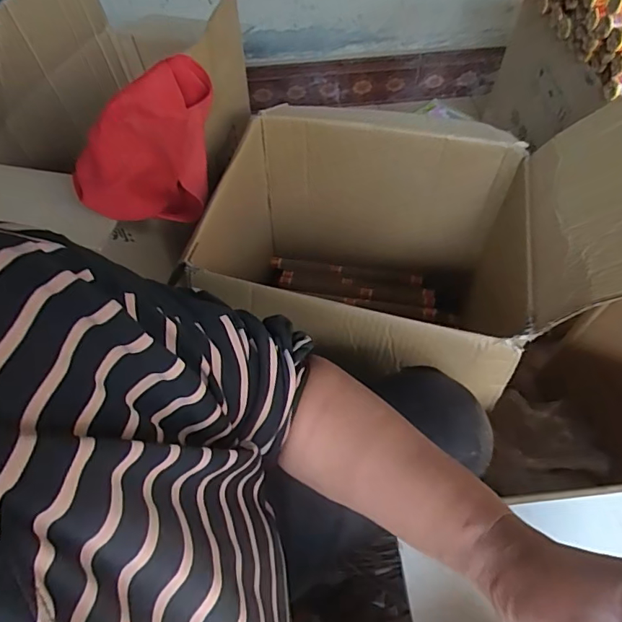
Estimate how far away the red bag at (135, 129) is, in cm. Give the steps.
Opposite edges: (180, 54), (180, 223)
Physical size ~ 23.1 cm
Apparent size = 223 - 54 = 169 px
Focal length ~ 480 px
Distance = focal length * physical size / apparent size = 480 * 23.1 / 169 = 65.6 cm
